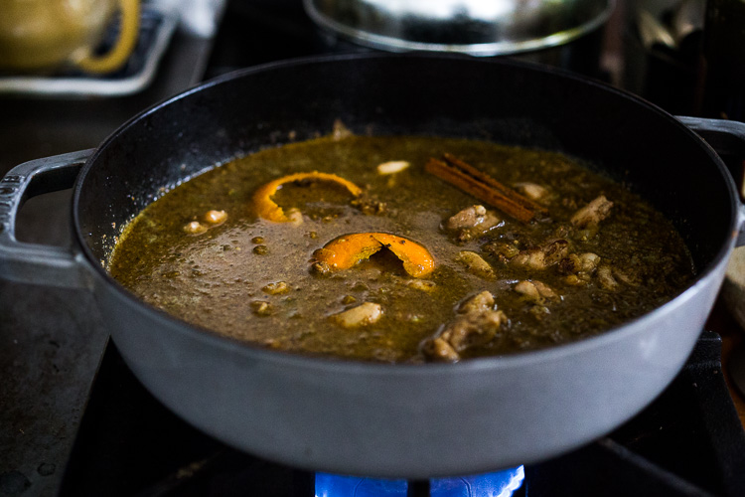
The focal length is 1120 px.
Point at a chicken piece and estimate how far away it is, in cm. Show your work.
Pixel: (466, 329)
Edge pixels: (429, 358), (493, 308)
Apparent span = sqrt((493 - 429)**2 + (358 - 308)**2) = 81 px
Physical span ~ 3.4 cm
Distance = focal length * physical span / apparent span = 1120 * 3.4 / 81 = 47.0 cm
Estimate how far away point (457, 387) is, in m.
0.388
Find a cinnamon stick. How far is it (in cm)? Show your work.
Pixel: (484, 188)
Edge pixels: (429, 159), (545, 216)
Apparent span = sqrt((545 - 429)**2 + (216 - 159)**2) = 129 px
Physical span ~ 6.7 cm
Distance = focal length * physical span / apparent span = 1120 * 6.7 / 129 = 58.2 cm
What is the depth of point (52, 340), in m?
0.567
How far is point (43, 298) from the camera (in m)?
0.596
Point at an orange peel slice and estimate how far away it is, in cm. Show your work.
Pixel: (372, 245)
Edge pixels: (313, 252), (433, 257)
Apparent span = sqrt((433 - 313)**2 + (257 - 252)**2) = 120 px
Physical span ~ 5.6 cm
Distance = focal length * physical span / apparent span = 1120 * 5.6 / 120 = 52.3 cm
